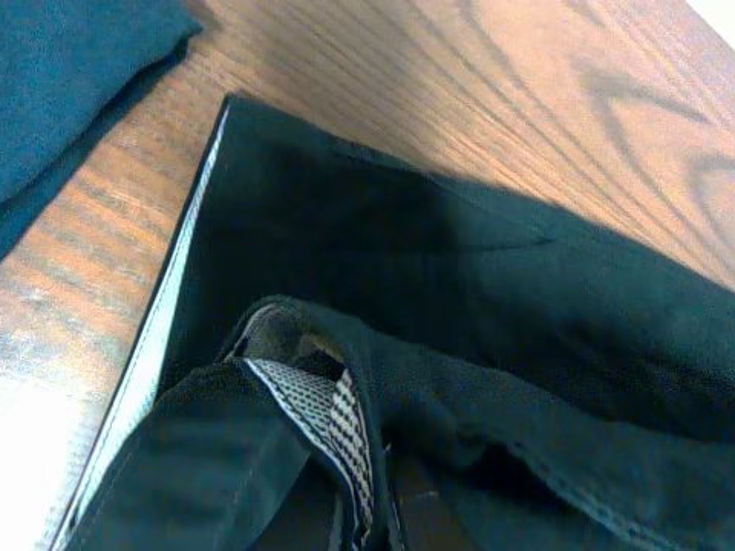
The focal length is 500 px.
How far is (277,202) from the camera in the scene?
0.678 feet

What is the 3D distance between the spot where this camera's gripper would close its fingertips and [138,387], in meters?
0.12

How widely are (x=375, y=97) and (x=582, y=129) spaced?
127mm

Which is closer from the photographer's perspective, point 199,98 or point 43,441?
point 43,441

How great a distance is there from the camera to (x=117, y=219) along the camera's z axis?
18.3 centimetres

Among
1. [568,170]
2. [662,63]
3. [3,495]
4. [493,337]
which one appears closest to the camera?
[3,495]

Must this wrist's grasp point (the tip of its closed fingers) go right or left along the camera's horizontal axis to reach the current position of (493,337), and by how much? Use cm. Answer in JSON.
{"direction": "right", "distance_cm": 6.4}

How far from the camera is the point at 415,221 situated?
231 mm

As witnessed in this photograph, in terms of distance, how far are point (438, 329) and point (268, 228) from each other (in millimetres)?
92

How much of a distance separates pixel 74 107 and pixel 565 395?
0.25 meters

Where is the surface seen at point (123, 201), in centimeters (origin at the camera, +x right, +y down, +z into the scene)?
(-9.1, -2.8, 18.4)

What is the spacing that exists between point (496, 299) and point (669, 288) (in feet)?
0.41

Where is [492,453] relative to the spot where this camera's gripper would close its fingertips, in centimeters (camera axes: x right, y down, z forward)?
(5.7, 4.6, 12.6)

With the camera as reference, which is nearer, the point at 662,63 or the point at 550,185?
the point at 550,185

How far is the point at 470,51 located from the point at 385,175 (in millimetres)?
84

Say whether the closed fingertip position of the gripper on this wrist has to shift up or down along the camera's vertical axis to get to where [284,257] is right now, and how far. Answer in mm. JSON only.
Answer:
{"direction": "up", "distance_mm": 41}

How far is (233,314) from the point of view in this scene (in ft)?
0.64

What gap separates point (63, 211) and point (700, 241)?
350mm

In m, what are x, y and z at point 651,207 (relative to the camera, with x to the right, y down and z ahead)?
(0.171, -0.041, 0.298)

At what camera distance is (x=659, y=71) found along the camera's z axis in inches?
12.03

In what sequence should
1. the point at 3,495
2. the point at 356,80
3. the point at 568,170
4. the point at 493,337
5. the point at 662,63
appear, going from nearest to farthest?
the point at 3,495
the point at 356,80
the point at 493,337
the point at 568,170
the point at 662,63

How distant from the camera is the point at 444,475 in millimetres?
220

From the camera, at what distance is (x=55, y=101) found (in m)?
0.14

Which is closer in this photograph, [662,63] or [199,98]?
[199,98]

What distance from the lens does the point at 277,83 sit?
0.687 ft

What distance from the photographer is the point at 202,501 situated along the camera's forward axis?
0.18 m

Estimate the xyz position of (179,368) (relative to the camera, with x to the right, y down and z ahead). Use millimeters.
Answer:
(-70, 35, 185)
